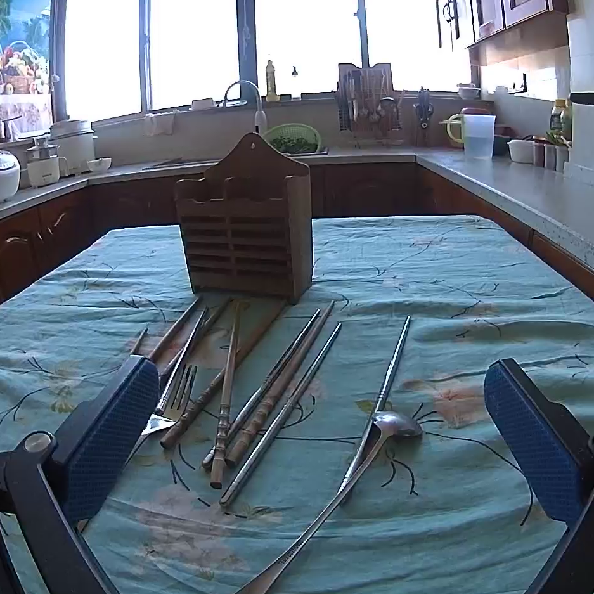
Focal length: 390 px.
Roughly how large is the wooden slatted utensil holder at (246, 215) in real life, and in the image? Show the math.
Actual span ≈ 18.5 cm
Edges: (241, 139), (245, 292)
Span in the image = sqrt((245 - 241)^2 + (292 - 139)^2) = 153 px
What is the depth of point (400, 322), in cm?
37.1
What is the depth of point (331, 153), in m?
1.56
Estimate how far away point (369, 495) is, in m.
0.18
